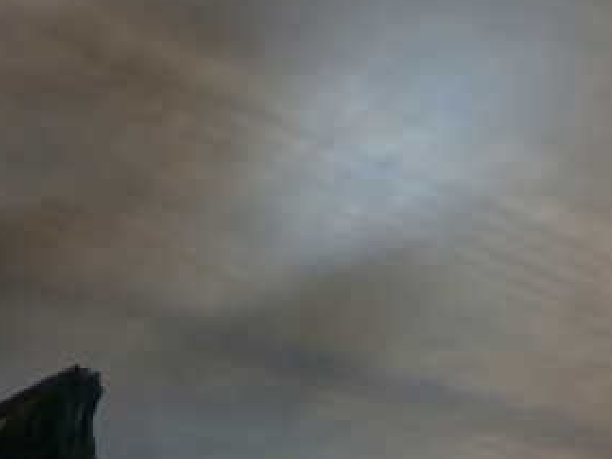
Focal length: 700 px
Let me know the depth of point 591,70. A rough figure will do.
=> Depth: 0.20 m.
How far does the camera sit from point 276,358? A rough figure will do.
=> Point 276,358 sits about 0.20 m away.
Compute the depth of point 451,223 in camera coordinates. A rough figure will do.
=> 0.21 m or so.
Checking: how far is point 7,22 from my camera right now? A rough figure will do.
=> Somewhere near 0.19 m.
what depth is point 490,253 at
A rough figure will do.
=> The depth is 0.21 m.
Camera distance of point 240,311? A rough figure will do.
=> Depth: 0.20 m.
